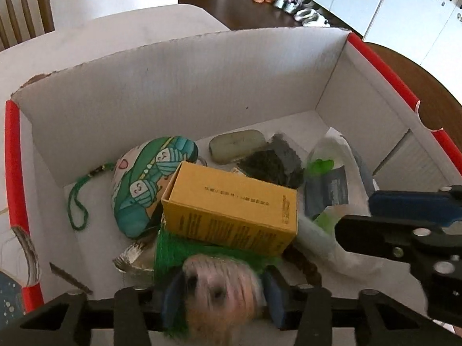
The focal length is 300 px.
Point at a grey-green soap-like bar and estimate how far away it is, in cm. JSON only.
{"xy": [236, 140], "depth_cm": 25.1}
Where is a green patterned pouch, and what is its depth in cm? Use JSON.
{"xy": [146, 179], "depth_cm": 18.8}
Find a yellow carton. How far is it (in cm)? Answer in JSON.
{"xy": [230, 213], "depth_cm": 15.0}
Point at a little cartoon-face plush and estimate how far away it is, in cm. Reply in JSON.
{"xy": [216, 295], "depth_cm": 13.6}
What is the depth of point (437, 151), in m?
0.185
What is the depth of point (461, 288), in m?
0.065
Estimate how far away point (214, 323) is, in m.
0.137
